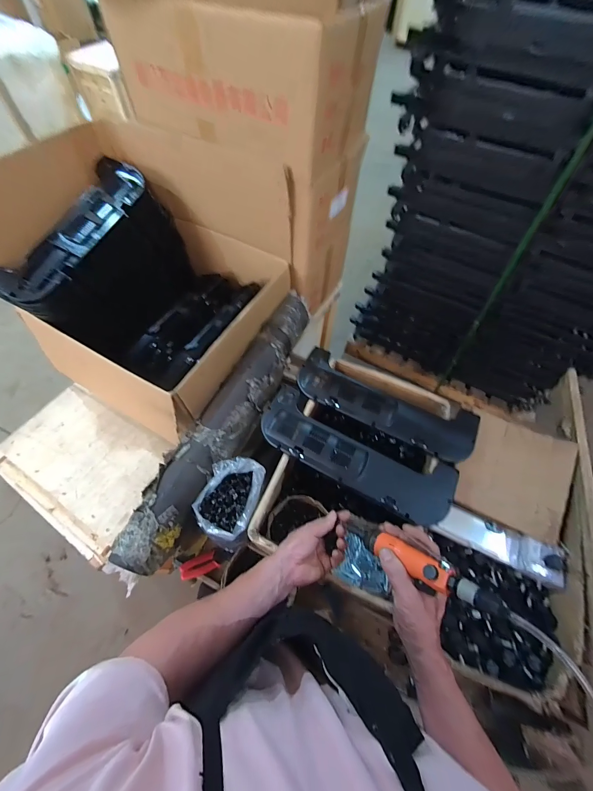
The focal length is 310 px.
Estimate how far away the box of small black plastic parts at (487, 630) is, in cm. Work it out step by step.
Endpoints: (434, 532), (578, 682)
Actual size ≈ 43.9 cm
Size in the image = √((578 − 434)² + (682 − 532)²) = 208 px
Distance = focal length × actual size / size in the image = 310 × 43.9 / 208 = 65.4 cm
